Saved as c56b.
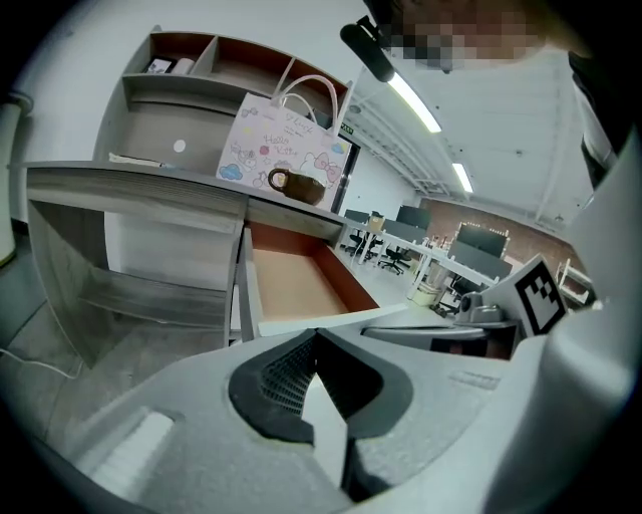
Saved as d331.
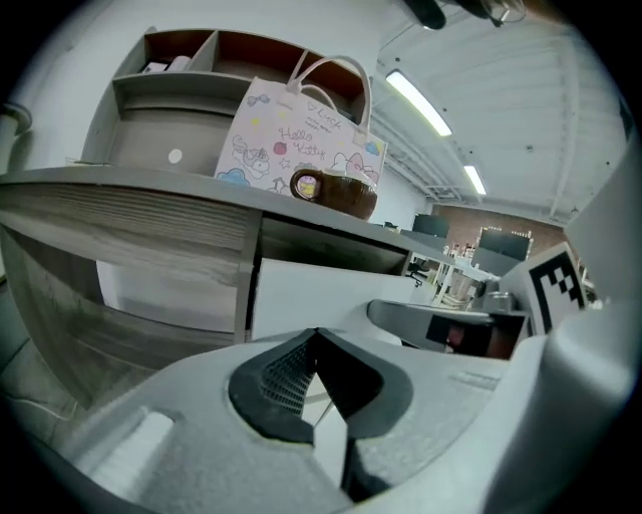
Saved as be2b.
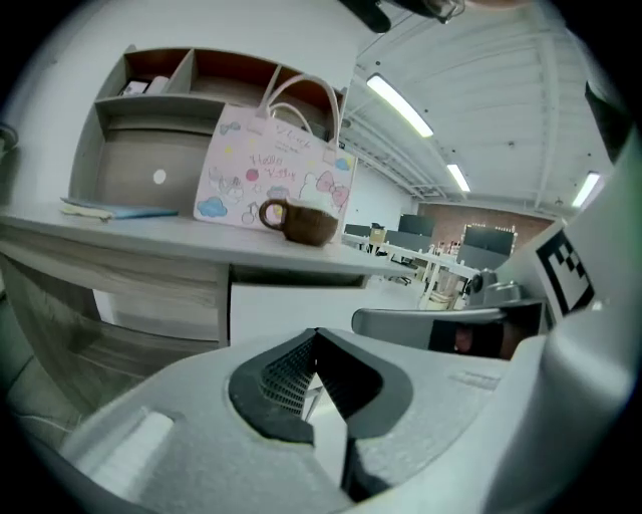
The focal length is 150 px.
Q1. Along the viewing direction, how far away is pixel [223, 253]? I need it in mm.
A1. 109

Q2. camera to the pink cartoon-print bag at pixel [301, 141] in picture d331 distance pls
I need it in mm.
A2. 253

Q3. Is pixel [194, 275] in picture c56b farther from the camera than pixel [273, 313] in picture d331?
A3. yes

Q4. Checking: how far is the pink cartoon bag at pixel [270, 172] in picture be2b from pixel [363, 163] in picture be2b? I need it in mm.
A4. 4068

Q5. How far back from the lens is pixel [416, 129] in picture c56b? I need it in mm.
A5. 2019

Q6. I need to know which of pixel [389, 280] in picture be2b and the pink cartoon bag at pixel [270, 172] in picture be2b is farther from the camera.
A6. pixel [389, 280] in picture be2b

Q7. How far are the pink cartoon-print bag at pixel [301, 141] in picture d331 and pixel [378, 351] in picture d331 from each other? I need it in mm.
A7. 336

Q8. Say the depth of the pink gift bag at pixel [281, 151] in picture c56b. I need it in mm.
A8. 356

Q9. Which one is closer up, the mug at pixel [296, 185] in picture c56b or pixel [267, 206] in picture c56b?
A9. pixel [267, 206] in picture c56b

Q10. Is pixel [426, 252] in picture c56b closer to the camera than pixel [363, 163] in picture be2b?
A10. yes

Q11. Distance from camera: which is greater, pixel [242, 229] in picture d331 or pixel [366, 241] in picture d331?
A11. pixel [366, 241] in picture d331

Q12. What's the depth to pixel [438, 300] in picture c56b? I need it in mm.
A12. 1979

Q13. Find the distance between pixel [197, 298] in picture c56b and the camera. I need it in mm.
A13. 464

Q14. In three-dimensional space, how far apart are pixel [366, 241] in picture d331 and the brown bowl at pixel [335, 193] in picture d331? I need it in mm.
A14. 76

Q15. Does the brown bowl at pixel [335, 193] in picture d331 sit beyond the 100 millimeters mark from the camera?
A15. yes

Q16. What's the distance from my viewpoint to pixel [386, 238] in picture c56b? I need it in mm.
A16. 2490

